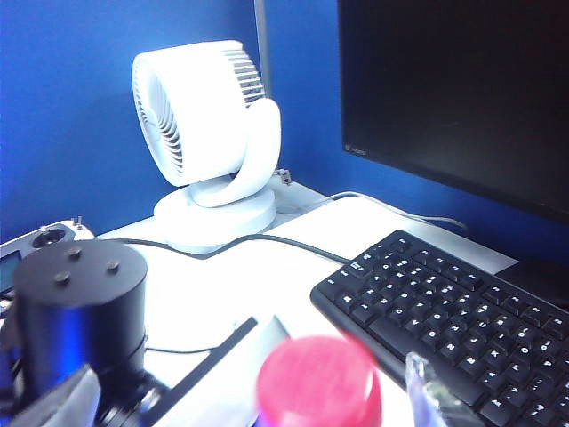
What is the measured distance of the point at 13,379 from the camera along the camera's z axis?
20.1 centimetres

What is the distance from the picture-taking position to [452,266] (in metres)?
0.43

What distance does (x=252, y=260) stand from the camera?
1.733 feet

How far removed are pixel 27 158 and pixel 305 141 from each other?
1.527 feet

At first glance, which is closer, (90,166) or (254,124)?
(254,124)

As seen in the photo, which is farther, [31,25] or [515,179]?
[31,25]

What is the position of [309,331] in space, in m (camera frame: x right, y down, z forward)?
(0.020, 0.121, 0.411)

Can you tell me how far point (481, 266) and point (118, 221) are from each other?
0.59 metres

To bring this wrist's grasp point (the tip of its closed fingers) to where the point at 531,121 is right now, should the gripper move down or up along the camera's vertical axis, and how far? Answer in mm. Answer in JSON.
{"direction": "up", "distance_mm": 104}

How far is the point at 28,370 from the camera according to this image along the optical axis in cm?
19.5

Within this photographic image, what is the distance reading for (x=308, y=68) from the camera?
70.7cm

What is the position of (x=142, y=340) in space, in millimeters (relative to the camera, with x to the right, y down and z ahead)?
(-79, 68, 217)

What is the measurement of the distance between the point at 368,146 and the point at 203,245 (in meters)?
0.31

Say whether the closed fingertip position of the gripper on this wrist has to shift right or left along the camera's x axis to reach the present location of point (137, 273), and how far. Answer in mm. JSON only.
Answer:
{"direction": "left", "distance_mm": 68}

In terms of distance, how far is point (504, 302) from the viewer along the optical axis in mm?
380

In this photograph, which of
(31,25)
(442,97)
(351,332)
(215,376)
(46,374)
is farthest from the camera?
(31,25)

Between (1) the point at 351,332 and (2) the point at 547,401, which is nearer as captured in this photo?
(2) the point at 547,401

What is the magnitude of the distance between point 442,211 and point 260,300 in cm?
29.4

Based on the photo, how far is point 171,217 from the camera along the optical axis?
0.65 metres

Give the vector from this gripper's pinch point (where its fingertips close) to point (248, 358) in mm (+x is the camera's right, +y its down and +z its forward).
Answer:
(-7, 19, 61)

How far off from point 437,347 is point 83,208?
0.59 meters

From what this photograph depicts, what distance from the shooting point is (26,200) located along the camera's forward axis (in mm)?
631

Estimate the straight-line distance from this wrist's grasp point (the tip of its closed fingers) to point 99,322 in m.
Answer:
0.12

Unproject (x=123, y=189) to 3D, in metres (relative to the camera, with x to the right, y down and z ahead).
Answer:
(-0.294, -0.041, 0.715)

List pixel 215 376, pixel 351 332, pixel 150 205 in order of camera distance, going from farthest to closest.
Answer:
pixel 150 205
pixel 351 332
pixel 215 376

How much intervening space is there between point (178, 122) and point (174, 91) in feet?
0.13

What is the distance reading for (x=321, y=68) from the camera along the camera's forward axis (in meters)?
0.68
